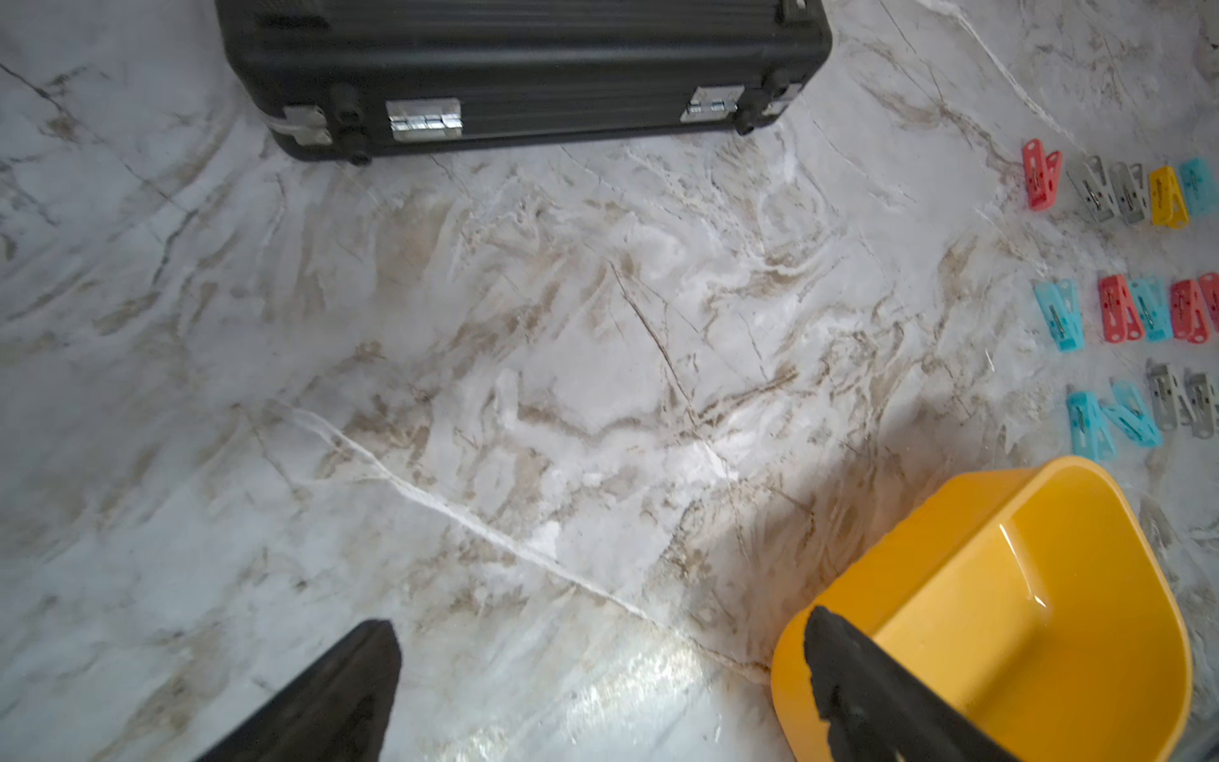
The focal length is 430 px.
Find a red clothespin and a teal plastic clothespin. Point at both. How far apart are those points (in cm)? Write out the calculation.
Red clothespin: at (1043, 167), depth ≈ 35.8 cm
Teal plastic clothespin: at (1056, 294), depth ≈ 35.0 cm
Difference across the image ≈ 10.1 cm
Depth difference = 35.8 − 35.0 = 0.8 cm
Straight-line distance = √(difference across the image² + depth difference²) = √(10.1² + 0.8²) = 10.1 cm
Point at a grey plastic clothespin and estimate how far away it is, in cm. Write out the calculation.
Pixel: (1085, 170)
Edges: (1081, 159), (1104, 222)
Apparent size = √((1104 − 1081)² + (222 − 159)²) = 67 px
Actual size ≈ 5.8 cm
Depth = focal length × actual size ÷ apparent size = 430 × 5.8 ÷ 67 = 37.2 cm
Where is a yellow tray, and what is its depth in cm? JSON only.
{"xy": [1013, 596], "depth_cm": 30.4}
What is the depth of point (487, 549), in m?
0.214
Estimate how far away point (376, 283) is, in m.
0.216
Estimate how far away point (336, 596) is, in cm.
19.5
